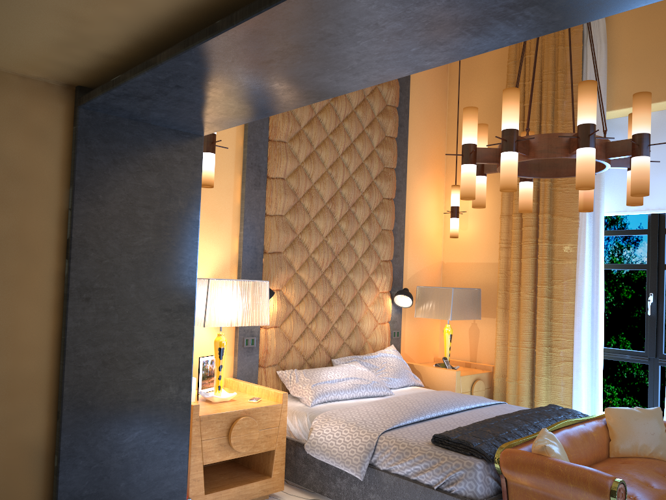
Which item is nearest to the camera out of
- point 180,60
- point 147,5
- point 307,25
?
point 307,25

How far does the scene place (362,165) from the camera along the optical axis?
5197 millimetres

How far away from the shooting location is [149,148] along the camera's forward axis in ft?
8.39

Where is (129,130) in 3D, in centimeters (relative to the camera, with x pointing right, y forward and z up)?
(-88, 249, 57)

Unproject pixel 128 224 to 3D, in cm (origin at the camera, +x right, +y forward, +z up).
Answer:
(-88, 249, 16)

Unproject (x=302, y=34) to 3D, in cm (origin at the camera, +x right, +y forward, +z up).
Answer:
(-8, 157, 62)

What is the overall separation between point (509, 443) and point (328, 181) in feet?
8.59

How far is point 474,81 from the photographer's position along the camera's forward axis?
235 inches

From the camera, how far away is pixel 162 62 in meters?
1.82

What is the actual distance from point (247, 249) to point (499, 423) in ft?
7.08

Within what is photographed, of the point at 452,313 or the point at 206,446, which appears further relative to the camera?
the point at 452,313

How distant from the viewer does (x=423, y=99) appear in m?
5.92

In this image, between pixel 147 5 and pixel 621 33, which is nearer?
pixel 147 5

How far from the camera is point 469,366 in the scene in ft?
18.8

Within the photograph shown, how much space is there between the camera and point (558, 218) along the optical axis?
5085mm

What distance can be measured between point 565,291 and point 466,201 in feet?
4.79

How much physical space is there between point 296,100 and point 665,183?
3964mm

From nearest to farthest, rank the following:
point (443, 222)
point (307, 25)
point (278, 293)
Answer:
1. point (307, 25)
2. point (278, 293)
3. point (443, 222)

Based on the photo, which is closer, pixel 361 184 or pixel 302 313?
pixel 302 313

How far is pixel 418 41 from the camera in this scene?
1583 millimetres

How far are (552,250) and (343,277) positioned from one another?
1.88 meters

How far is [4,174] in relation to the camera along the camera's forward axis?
2197 mm

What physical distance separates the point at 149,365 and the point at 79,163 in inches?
36.0
